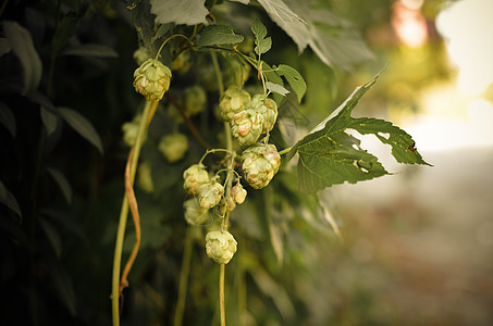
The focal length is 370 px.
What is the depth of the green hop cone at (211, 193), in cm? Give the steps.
Endpoints: (211, 182), (211, 208)
Physical span ≈ 2.1 cm
Span in pixels = 208 - 182 = 26 px
Depth = focal length * physical span / span in pixels = 370 * 2.1 / 26 = 29.9 cm
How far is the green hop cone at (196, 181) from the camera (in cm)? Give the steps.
Endpoints: (184, 188), (205, 167)
Physical span ≈ 2.7 cm
Span in pixels = sqrt((205 - 184)^2 + (188 - 167)^2) = 30 px
Depth = focal length * physical span / span in pixels = 370 * 2.7 / 30 = 33.3 cm
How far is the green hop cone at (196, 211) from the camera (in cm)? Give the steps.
Endpoints: (195, 198), (195, 226)
Physical span ≈ 2.9 cm
Span in pixels = 226 - 198 = 28 px
Depth = focal length * physical span / span in pixels = 370 * 2.9 / 28 = 38.3 cm
